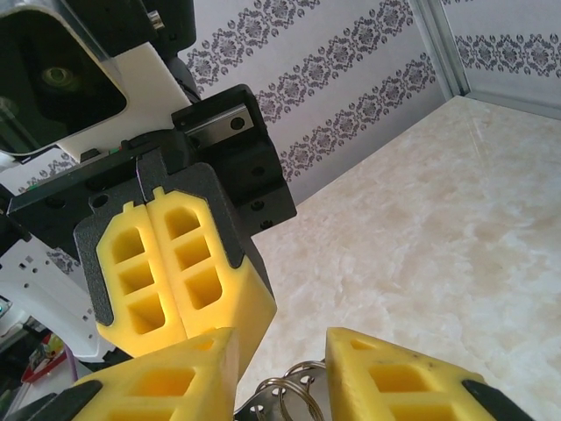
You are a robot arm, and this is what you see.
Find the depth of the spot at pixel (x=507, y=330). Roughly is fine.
34 cm

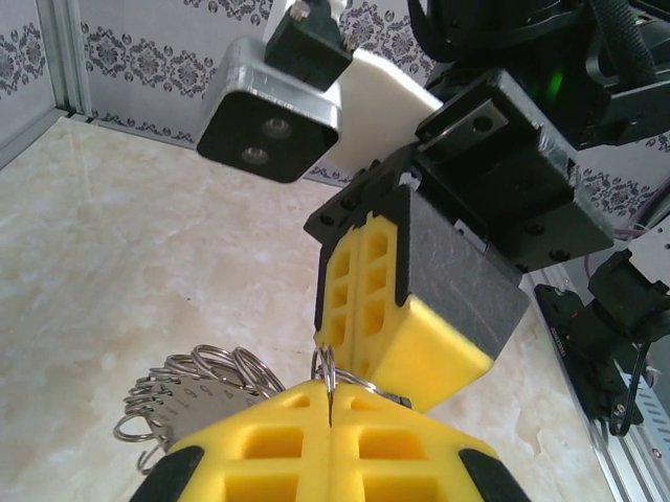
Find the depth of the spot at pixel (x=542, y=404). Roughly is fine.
45 cm

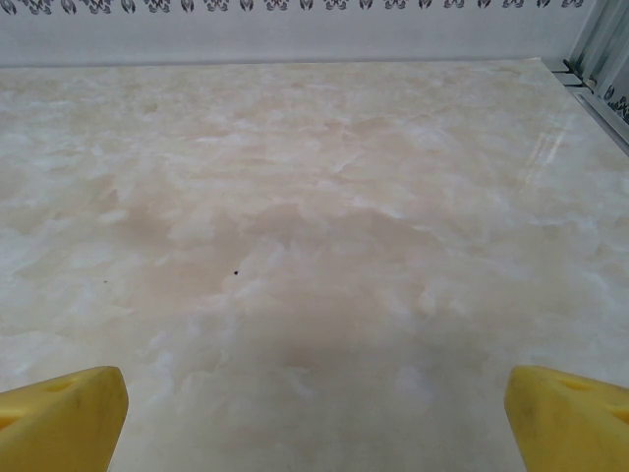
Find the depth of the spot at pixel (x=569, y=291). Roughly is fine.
20 cm

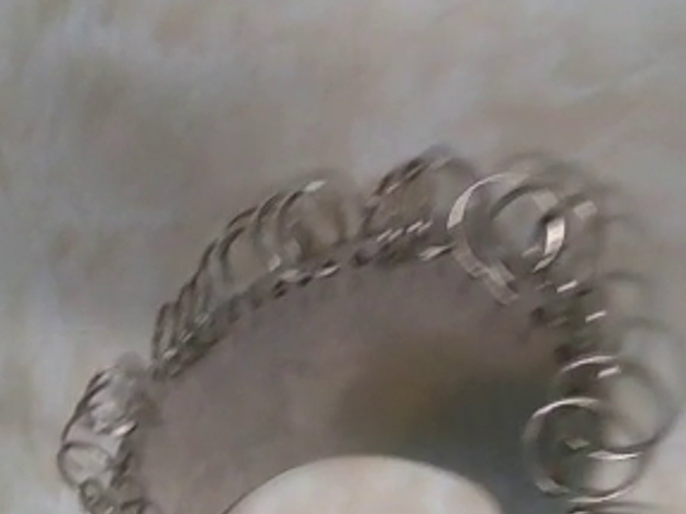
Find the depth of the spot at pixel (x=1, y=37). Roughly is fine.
39 cm

